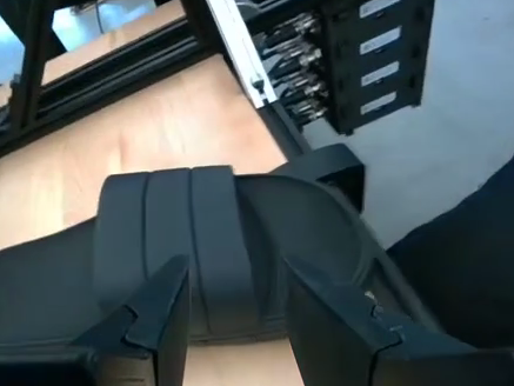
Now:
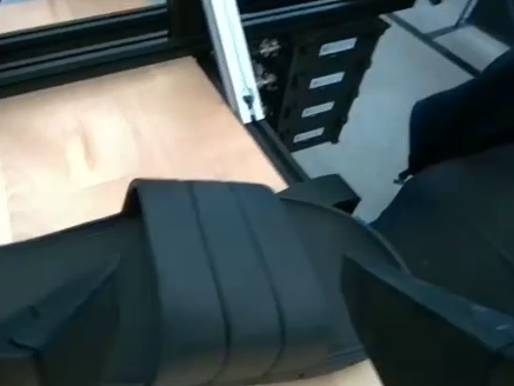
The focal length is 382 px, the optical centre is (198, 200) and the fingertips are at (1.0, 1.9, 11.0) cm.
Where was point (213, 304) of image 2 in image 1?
[137, 277]
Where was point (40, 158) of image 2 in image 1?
[89, 167]
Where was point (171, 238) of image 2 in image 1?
[115, 222]
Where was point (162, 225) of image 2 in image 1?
[112, 212]
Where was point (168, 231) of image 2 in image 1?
[115, 217]
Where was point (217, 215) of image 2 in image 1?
[163, 200]
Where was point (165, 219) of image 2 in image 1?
[116, 207]
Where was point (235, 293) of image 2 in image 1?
[159, 266]
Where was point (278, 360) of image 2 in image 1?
[208, 324]
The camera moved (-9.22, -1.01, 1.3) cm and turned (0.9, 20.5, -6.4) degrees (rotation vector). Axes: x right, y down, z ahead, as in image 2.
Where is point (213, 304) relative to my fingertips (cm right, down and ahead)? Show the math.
In image 1: (137, 277)
Lens distortion: small
Corrected for the turn = (137, 277) rotated by (-0.9, -20.5, 6.4) degrees = (-29, 278)
Disparity in x = -29 - 213 = -242 px
Pixels from centre = -29 - 198 = -227 px
Depth = (focal length · move right - pixels from centre · move ahead) / disparity = (382 · (-9.22) - (-227) · 1.3) / (-242) = (-3522.04 - (-295.1)) / (-242) = -3226.94 / (-242) = 13.3 cm
Right of the camera = (x - centre x) · depth / focal length = (213 - 198) · 13.3 / 382 = 0.5 cm
Down from the camera = (y - centre y) · depth / focal length = (304 - 200) · 13.3 / 382 = 3.6 cm
From the fingertips = (right, down, depth) - fingertips = (0.5, 3.6, 13.3) - (1.0, 1.9, 11.0) = (-0.5, 1.7, 2.3) cm
Between the fingers? no
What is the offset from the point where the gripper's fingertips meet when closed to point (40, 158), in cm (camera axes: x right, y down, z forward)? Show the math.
In image 1: (89, 167)
Lens distortion: small
Corrected for the turn = (89, 167) rotated by (-0.9, -20.5, 6.4) degrees = (-78, 144)
Disparity in x = -78 - 40 = -118 px
Pixels from centre = -78 - 198 = -276 px
Depth = (focal length · move right - pixels from centre · move ahead) / disparity = (382 · (-9.22) - (-276) · 1.3) / (-118) = (-3522.04 - (-358.8)) / (-118) = -3163.24 / (-118) = 26.8 cm
Right of the camera = (x - centre x) · depth / focal length = (40 - 198) · 26.8 / 382 = -11.1 cm
Down from the camera = (y - centre y) · depth / focal length = (158 - 200) · 26.8 / 382 = -2.9 cm
From the fingertips = (right, down, depth) - fingertips = (-11.1, -2.9, 26.8) - (1.0, 1.9, 11.0) = (-12.1, -4.8, 15.8) cm
Between the fingers? no
